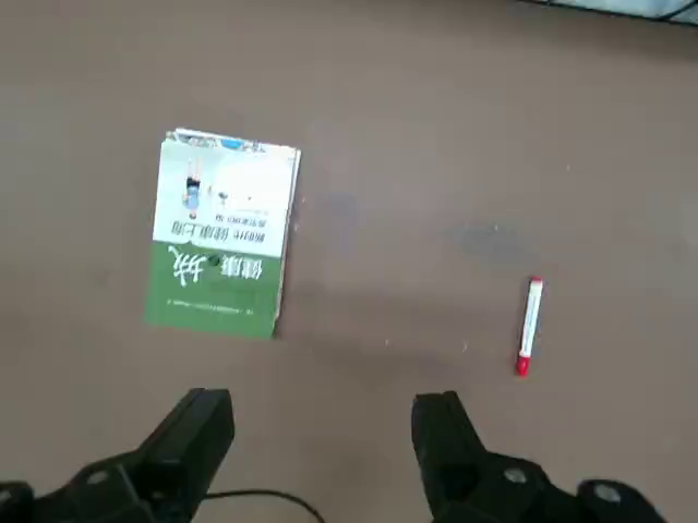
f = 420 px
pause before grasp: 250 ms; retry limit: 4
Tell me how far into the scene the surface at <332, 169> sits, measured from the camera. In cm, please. 58.3
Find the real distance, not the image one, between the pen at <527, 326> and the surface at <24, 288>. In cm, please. 72.7
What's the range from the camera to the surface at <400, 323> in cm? 60.3
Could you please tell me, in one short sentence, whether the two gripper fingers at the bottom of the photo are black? Yes, both gripper fingers are black.
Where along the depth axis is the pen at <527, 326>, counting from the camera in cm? 59.9
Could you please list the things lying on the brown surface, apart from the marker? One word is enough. Book
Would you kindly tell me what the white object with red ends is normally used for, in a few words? Writing or drawing
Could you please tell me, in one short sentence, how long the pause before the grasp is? The pause before the grasp is 250 ms.
